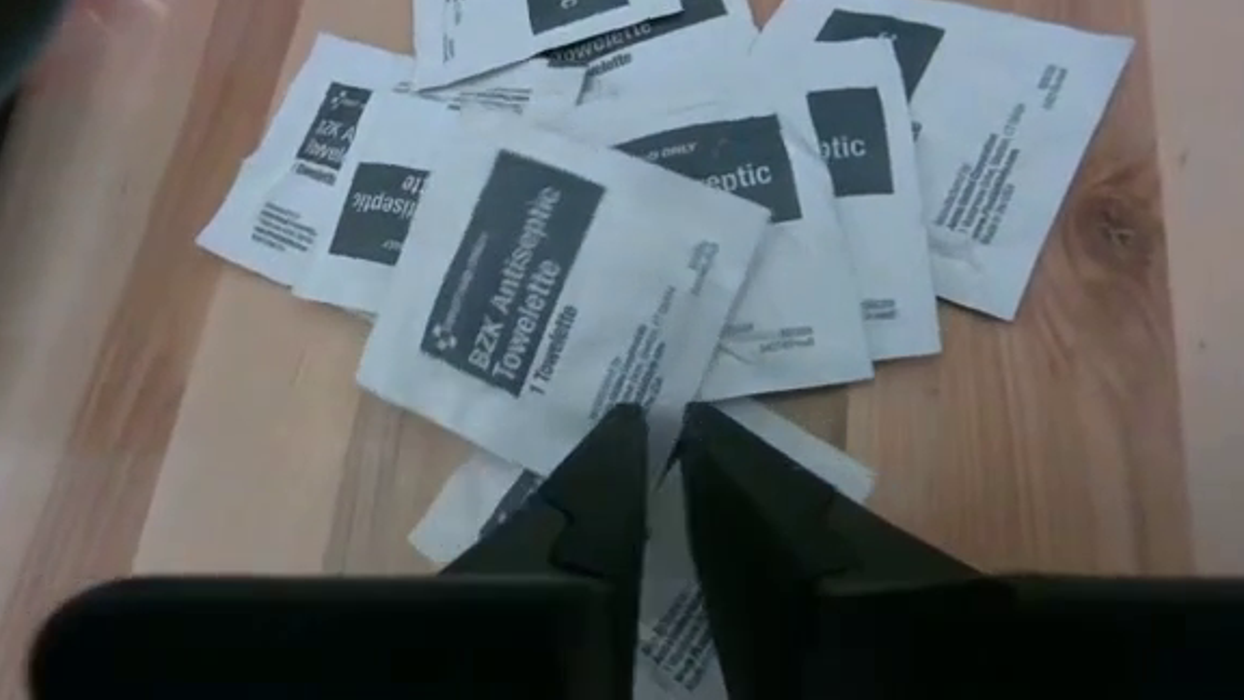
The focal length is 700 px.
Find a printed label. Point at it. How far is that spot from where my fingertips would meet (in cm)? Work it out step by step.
Where the fingertips would meet: at (667, 440), depth ≈ 11.0 cm
Printed label: at (538, 202), depth ≈ 12.7 cm
Forward = object depth - fingertip depth = 12.7 - 11.0 = 1.7 cm
Right of the fingertips ≈ -2.2 cm
Down from the fingertips ≈ -4.0 cm
Total distance = √(forward² + right² + down²) = √(1.7² + (-2.2)² + (-4.0)²) = 4.9 cm
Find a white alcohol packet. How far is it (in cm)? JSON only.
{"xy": [1009, 74], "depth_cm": 11.5}
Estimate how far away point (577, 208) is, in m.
0.124
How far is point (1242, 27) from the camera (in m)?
0.107
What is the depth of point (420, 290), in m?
0.131
